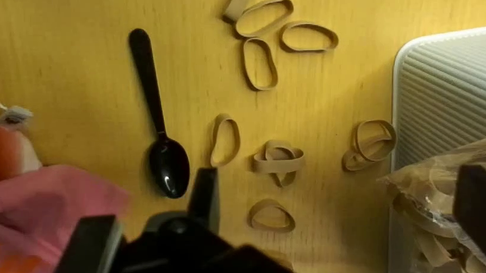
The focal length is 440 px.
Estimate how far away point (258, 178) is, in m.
0.437
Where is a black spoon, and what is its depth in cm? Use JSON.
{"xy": [167, 156], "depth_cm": 39.6}
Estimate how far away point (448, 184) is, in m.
0.281
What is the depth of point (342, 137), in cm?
43.9
